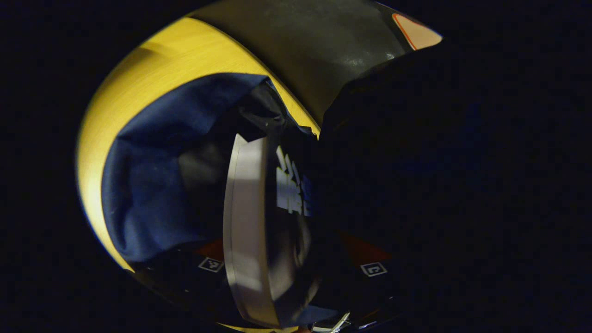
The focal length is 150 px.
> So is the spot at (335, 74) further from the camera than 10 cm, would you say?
yes
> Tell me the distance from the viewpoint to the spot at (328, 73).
roughly 23.5 cm
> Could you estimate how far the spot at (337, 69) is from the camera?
roughly 21.8 cm
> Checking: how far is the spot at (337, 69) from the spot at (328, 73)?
roughly 2.3 cm
